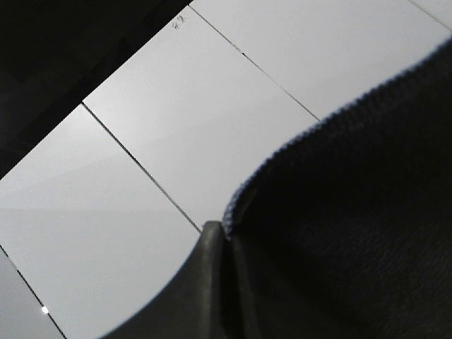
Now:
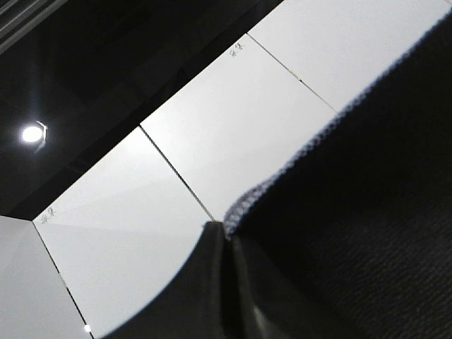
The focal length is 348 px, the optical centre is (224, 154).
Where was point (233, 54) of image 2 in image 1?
[176, 27]
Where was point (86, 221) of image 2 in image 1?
[32, 203]
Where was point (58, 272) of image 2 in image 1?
[6, 256]
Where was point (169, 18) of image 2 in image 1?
out of view
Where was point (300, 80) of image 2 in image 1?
[243, 53]
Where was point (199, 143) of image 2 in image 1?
[146, 119]
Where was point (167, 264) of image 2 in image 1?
[121, 239]
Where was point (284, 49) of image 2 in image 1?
[226, 21]
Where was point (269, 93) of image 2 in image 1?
[214, 67]
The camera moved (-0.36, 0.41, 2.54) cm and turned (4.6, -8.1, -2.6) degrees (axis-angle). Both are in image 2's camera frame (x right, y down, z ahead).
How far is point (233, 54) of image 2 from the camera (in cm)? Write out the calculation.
Same point in image 1: (176, 27)
Lens distortion: small
Without the rotation = (176, 27) rotated by (-4.6, 8.1, 2.6) degrees = (231, 58)
Shift in y = 58 - 54 = 4 px, too small to triangulate
Depth by eye ~ 97.4 cm
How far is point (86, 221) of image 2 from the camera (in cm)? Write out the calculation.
Same point in image 1: (32, 203)
Lens distortion: small
Without the rotation = (32, 203) rotated by (-4.6, 8.1, 2.6) degrees = (87, 220)
Shift in x = 87 - 86 = 1 px, too small to triangulate
Depth by eye ~ 87.2 cm
